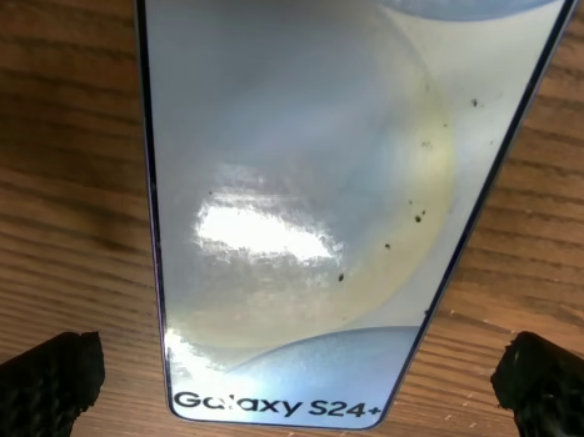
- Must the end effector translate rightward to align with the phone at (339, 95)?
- yep
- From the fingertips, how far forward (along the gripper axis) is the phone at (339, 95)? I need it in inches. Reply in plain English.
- Moving straight along its axis, the tool tip reaches the level of the phone at (339, 95) after 0.4 in.
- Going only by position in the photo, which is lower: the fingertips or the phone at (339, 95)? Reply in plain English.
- In the photo, the fingertips appear lower than the phone at (339, 95).
